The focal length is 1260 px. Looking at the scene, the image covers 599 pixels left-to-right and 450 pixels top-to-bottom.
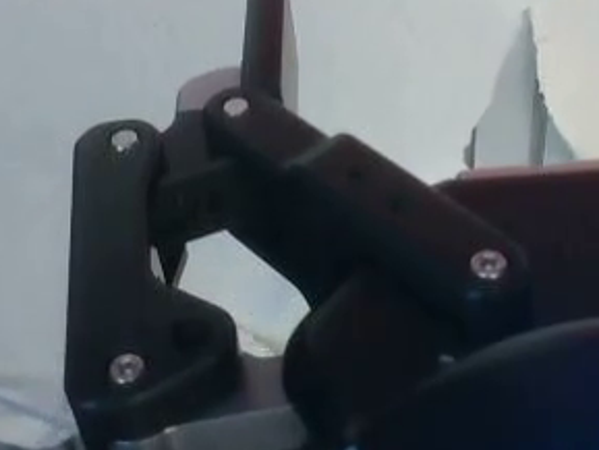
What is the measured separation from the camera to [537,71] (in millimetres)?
662

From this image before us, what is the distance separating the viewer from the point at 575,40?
0.659 metres

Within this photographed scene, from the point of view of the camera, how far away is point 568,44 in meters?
0.660

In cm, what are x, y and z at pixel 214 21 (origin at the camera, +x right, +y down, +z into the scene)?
(-4.5, -10.7, 66.1)

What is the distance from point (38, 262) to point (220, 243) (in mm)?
117

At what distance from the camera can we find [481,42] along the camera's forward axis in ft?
2.171

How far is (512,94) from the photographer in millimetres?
686

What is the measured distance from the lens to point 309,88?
0.687m

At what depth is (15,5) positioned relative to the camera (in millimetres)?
660

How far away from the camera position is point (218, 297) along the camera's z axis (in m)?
0.810

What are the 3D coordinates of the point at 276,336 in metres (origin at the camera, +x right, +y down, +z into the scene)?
(-0.015, 0.073, 0.828)

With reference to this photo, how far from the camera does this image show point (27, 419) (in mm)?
902

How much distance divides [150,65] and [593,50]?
23.9cm

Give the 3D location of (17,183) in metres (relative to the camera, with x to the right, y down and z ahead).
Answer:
(-0.165, -0.025, 0.750)
